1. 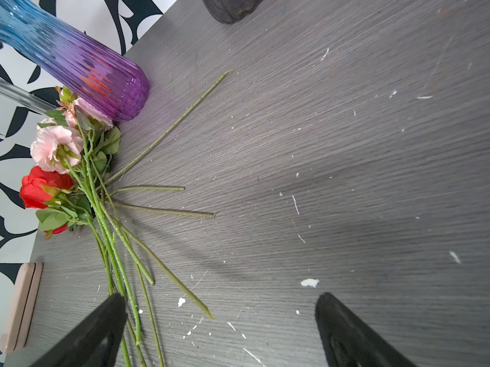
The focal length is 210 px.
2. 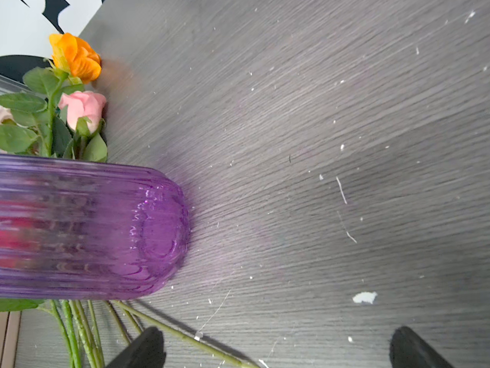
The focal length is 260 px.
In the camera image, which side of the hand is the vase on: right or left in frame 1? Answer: left
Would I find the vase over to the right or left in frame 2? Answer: left
